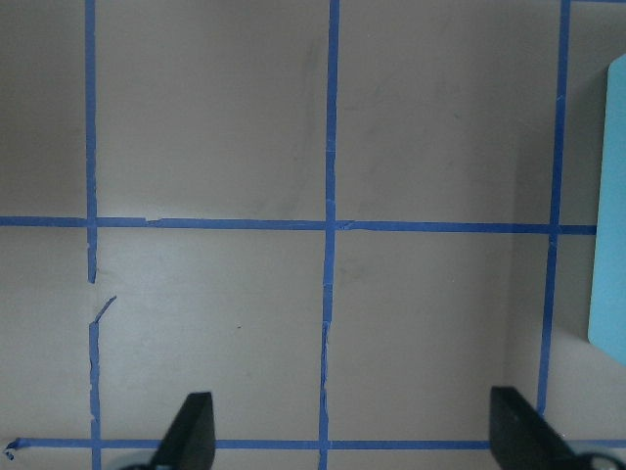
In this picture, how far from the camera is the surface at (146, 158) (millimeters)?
467 millimeters
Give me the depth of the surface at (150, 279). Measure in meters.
0.478 meters
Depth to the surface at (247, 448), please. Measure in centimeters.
49.8 centimeters
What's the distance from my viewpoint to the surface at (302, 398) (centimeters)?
49.5 centimeters
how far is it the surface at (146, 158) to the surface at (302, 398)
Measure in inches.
11.9 inches
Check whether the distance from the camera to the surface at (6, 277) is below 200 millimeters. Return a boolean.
False
